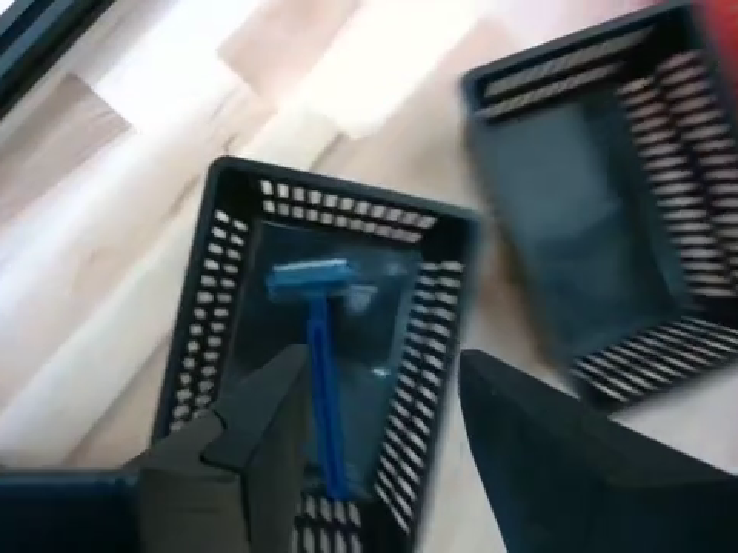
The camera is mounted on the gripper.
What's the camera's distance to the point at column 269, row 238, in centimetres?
It's about 24.8 cm away.

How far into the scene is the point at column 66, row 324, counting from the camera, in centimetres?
Depth: 23.6 cm.

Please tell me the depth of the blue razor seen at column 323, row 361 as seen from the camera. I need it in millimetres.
I'd estimate 246 mm.

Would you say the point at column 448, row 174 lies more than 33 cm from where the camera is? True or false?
false

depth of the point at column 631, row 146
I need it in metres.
It's 0.269 m away.

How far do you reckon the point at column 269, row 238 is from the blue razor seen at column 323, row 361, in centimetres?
6.7 cm or so.

